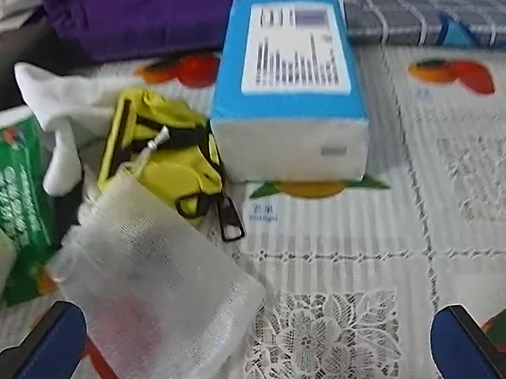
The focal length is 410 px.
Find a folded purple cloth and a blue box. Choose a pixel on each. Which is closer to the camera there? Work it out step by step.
Folded purple cloth: pixel (172, 0), depth ~ 44.5 cm
Blue box: pixel (290, 90), depth ~ 23.0 cm
Depths: 23.0 < 44.5
Answer: blue box
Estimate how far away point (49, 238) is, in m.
0.229
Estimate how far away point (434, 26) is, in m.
0.338
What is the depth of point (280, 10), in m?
0.292
